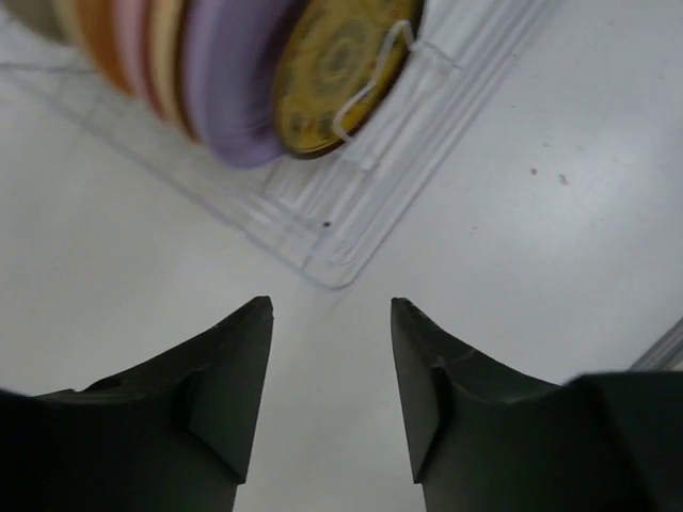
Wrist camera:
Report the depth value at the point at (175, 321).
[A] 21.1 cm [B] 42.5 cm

B

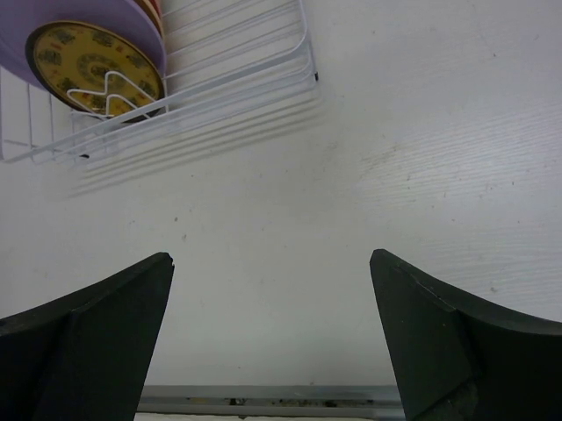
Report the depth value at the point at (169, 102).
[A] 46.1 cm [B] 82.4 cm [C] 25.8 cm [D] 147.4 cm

A

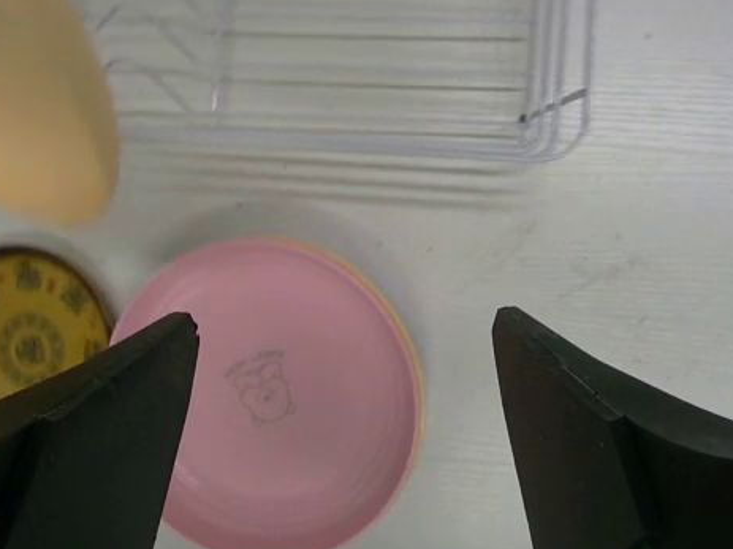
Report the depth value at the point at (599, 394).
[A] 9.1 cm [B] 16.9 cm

A

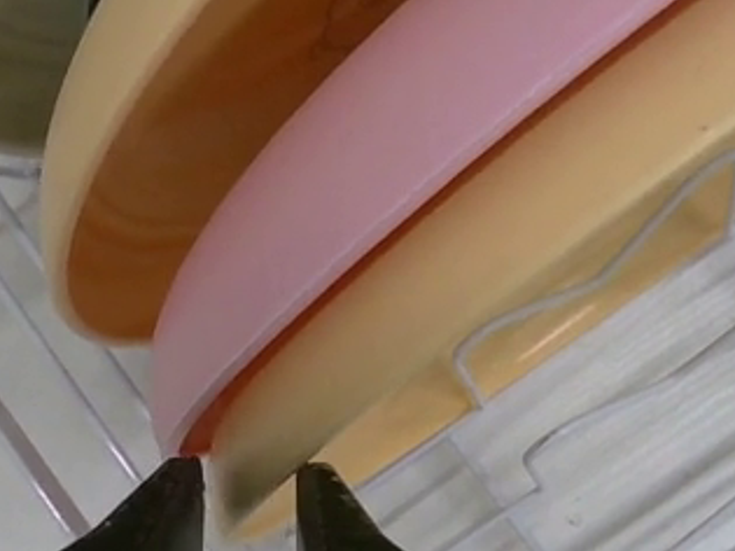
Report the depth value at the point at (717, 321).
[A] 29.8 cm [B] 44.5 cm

A

